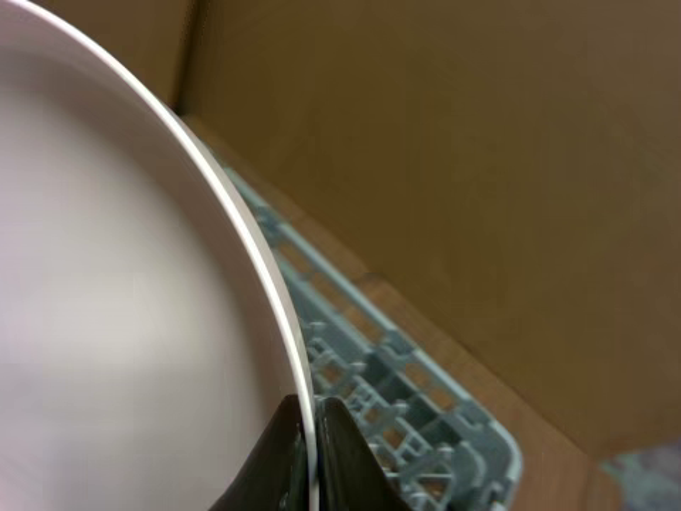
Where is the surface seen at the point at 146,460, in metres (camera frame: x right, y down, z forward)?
(-0.048, 0.051, 0.110)

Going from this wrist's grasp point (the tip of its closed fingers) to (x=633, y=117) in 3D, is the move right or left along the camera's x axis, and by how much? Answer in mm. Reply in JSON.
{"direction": "right", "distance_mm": 264}

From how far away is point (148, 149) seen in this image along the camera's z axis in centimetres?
9.5

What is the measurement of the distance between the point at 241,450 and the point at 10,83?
0.097 metres

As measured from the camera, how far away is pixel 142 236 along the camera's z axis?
0.331ft

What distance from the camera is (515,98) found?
0.462 meters

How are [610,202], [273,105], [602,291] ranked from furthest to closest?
[273,105]
[602,291]
[610,202]

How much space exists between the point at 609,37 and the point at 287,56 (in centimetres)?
34.7

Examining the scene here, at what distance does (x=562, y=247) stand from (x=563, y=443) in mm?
264

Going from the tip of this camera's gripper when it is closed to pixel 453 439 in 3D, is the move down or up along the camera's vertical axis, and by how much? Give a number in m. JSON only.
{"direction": "down", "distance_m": 0.147}

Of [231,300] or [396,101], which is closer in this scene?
[231,300]

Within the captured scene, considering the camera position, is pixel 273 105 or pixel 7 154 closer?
pixel 7 154

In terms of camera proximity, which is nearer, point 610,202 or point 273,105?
point 610,202

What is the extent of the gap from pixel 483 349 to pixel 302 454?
22.59 inches

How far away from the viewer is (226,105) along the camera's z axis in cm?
66.4

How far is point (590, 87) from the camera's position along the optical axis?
1.403ft

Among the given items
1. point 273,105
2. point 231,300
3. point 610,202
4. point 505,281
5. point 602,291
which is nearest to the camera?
point 231,300

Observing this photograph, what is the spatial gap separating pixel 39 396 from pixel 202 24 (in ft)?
2.058

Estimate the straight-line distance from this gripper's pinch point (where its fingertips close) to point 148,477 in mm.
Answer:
49

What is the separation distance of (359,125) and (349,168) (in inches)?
2.29

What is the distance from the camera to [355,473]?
63 millimetres

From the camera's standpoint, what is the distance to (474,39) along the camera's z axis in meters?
0.460

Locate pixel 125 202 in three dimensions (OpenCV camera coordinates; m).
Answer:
(-0.048, -0.012, 0.100)

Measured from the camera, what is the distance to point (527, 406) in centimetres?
60.5

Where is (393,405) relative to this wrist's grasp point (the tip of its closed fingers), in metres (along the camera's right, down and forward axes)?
(0.061, 0.122, 0.391)

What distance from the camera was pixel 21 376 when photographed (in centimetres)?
10.9

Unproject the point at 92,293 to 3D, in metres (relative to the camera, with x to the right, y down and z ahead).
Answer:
(-0.058, 0.009, 0.104)
